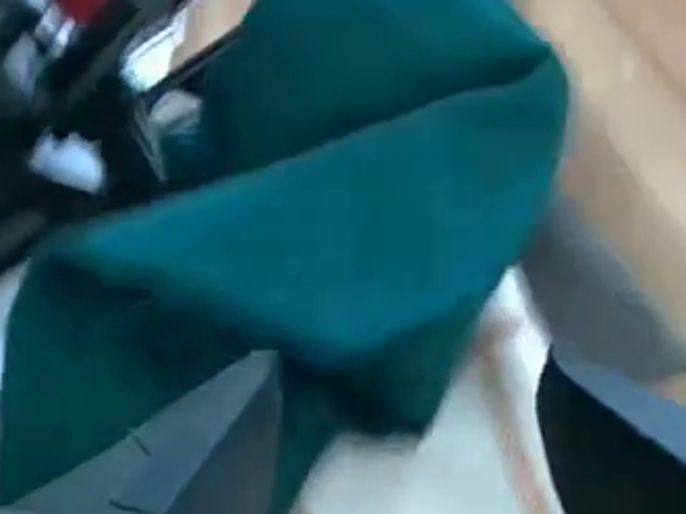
Am I right that the spot at (483, 504) is closer to the camera than the spot at (579, 214), or not?
Yes
which is deeper the spot at (591, 502) or the spot at (645, 187)
The spot at (645, 187)
Compare the spot at (440, 264) with the spot at (202, 135): which one is closer to the camera?
The spot at (440, 264)
At what distance from the camera does the spot at (403, 299) appear? Use centimetres.
18.0 cm
Report the point-to-point distance between the spot at (591, 502) and the spot at (202, 135). Use centimetres.
21.0 cm
distance the spot at (645, 187) and the spot at (483, 504)
Use centimetres.
11.1 cm
